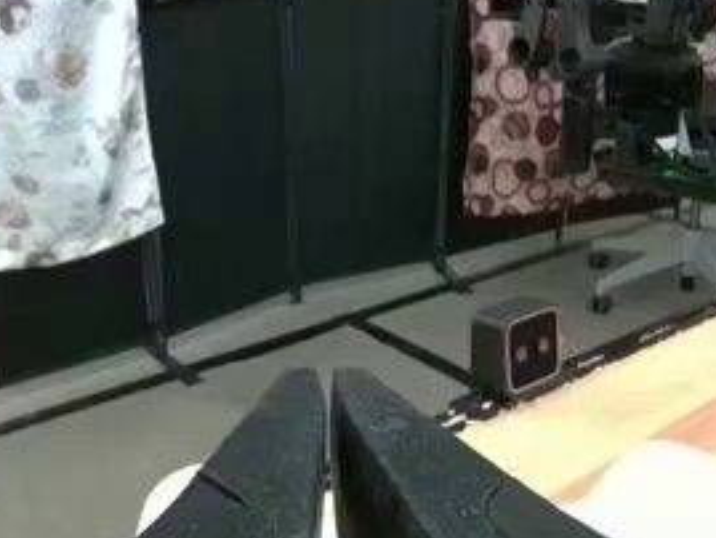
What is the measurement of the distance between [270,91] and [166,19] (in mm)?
317

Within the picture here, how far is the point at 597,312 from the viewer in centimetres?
224.2

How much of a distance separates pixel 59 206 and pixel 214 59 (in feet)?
1.78

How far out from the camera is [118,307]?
204.5 centimetres

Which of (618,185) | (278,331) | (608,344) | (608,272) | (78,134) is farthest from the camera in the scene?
(608,272)

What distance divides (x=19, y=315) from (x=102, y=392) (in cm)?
26.0

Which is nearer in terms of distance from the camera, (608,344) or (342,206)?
(608,344)

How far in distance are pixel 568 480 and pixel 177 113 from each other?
173.3cm

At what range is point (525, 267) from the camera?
2.53m

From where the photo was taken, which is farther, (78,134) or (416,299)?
(416,299)

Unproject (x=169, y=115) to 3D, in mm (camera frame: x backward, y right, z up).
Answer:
(-2009, -447, 361)

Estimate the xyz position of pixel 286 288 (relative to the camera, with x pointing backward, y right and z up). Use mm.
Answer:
(-2296, -195, -52)

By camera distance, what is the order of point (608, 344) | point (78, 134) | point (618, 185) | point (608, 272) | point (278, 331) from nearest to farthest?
point (608, 344) → point (618, 185) → point (78, 134) → point (278, 331) → point (608, 272)

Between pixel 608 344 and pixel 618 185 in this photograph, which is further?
pixel 618 185

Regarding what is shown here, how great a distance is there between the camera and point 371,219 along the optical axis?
7.812ft

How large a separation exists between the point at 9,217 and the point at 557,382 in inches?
57.68

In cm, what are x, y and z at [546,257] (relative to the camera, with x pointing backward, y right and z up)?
(-259.3, 53.8, 3.5)

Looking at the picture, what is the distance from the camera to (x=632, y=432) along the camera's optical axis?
18.62 inches

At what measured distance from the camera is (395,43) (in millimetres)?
2307

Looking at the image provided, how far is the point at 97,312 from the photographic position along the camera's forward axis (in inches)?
79.46

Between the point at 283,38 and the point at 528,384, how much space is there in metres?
1.77

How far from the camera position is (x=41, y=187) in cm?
173.1

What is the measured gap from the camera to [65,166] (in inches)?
68.60
